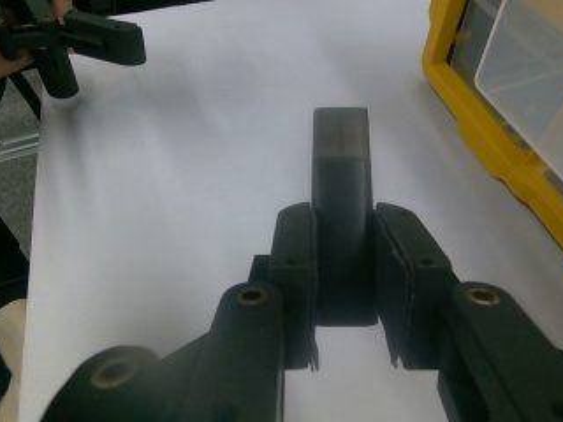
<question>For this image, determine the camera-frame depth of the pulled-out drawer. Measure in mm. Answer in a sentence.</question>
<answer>I don't see the pulled-out drawer anywhere in the frame.</answer>
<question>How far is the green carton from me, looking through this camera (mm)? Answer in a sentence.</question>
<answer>No green carton in view, so I can't say.</answer>
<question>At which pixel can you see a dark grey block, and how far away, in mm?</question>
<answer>x=342, y=159, 93 millimetres</answer>
